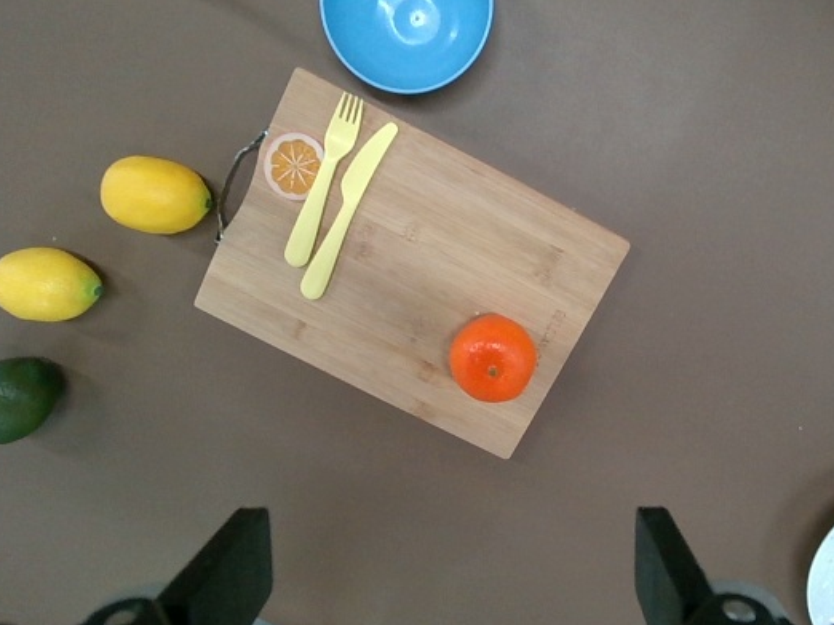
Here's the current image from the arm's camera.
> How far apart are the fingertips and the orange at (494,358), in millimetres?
350 millimetres
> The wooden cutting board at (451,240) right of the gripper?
no
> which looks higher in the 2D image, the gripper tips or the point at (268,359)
the point at (268,359)
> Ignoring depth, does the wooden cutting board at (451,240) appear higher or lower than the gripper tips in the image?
higher
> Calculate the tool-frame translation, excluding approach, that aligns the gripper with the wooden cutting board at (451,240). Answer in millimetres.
left: 29 millimetres; up: 69 millimetres
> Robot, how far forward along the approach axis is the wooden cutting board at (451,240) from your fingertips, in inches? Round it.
16 inches
